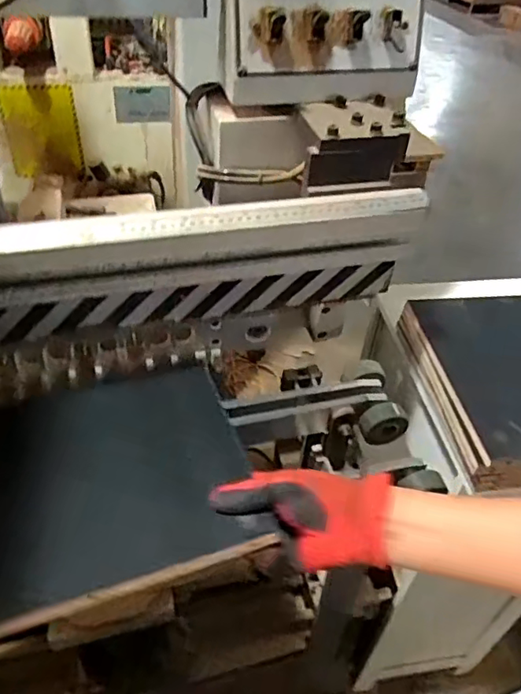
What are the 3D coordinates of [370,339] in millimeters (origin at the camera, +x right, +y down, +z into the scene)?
(223, -20, 1121)

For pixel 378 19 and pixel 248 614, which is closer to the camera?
pixel 378 19

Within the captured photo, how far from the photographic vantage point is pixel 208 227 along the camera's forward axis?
0.559m

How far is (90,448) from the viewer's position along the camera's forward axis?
669mm

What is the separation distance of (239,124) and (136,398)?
0.348m

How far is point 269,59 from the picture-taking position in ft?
1.887

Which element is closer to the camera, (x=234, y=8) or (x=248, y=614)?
(x=234, y=8)

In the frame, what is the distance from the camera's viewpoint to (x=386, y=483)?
50.5 centimetres

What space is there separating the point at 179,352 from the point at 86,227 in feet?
0.861

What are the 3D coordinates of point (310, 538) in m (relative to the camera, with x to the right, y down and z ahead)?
(0.043, 0.162, 0.499)

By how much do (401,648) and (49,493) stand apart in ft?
3.109

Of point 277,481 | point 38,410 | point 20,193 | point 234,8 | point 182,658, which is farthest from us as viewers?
point 20,193

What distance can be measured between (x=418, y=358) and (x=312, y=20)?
48.5cm

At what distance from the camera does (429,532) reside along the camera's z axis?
1.533 ft

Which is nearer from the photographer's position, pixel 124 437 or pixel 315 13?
pixel 315 13

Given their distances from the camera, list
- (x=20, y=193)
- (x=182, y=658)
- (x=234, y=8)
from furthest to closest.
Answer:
(x=20, y=193) > (x=182, y=658) > (x=234, y=8)

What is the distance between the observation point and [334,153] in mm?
570

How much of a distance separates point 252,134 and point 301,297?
0.203 m

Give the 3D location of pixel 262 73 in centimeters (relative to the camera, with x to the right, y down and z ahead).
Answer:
(0.2, -30.6, 58.5)

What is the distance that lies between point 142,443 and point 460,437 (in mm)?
386

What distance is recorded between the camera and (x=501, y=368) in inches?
30.03

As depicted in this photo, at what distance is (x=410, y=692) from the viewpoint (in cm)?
134.0

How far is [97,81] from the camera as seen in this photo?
1.499 meters
